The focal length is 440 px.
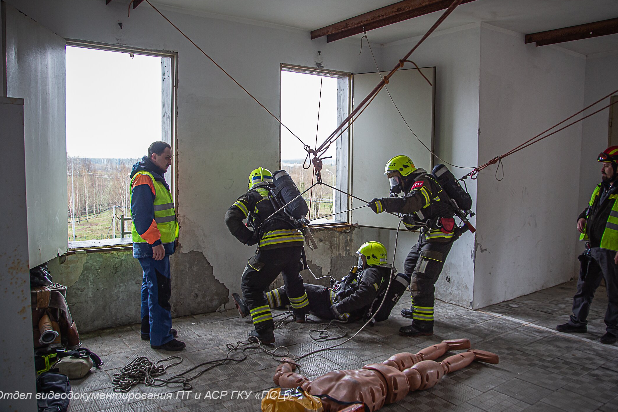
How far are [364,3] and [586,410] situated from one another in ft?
13.5

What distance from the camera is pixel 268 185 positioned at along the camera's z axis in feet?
14.2

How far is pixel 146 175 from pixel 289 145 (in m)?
2.33

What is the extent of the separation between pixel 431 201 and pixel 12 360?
3601mm

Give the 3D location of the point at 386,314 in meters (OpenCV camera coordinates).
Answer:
(0.84, 1.17, 4.76)

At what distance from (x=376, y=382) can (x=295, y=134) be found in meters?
3.49

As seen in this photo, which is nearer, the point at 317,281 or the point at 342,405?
the point at 342,405

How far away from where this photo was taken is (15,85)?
10.3ft

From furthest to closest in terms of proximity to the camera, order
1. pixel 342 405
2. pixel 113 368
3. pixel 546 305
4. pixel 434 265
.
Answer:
pixel 546 305, pixel 434 265, pixel 113 368, pixel 342 405

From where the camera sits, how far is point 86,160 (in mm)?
4510

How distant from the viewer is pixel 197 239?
198 inches

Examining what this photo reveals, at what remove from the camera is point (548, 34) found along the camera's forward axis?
554cm

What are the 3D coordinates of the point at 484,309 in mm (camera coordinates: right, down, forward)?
(2153, 1266, 5382)

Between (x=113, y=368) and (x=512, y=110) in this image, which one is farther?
(x=512, y=110)

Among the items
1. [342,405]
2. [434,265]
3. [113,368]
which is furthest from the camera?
[434,265]

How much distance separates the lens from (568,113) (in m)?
6.45

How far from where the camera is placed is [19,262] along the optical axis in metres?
2.16

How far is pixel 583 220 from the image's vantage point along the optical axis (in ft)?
15.2

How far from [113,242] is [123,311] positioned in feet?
2.44

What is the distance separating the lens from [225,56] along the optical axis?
509 centimetres

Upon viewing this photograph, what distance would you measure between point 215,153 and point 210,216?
737 mm

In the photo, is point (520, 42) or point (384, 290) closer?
point (384, 290)

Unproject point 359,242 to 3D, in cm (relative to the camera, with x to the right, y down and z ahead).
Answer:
(74, 53, 637)
